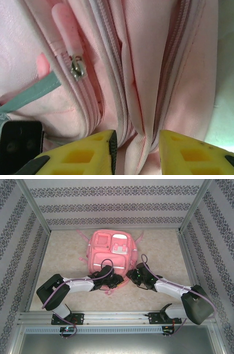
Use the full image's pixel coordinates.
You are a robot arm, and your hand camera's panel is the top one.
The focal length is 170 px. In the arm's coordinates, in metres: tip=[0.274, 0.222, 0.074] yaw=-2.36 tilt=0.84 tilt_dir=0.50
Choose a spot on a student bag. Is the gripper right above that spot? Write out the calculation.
Student bag: at (147, 77)
Spot straight below the gripper: (179, 113)
Error right in the picture: about -0.008 m
Error up in the picture: about 0.030 m
Picture right, in the arm's axes = (cos(yaw), sin(yaw)) = (cos(-2.36), sin(-2.36)) = (-0.710, -0.704)
Picture up, in the arm's axes = (-sin(yaw), cos(yaw)) = (0.704, -0.710)
Move = error right * picture right + error up * picture up = -0.008 * (-0.710, -0.704) + 0.030 * (0.704, -0.710) = (0.027, -0.016) m
Target = tip + move = (0.274, 0.222) + (0.027, -0.016) = (0.301, 0.206) m
Length of the move = sqrt(0.027^2 + (-0.016)^2) = 0.031 m
Lined up (within 0.02 m)? 0.031 >= 0.02, so no
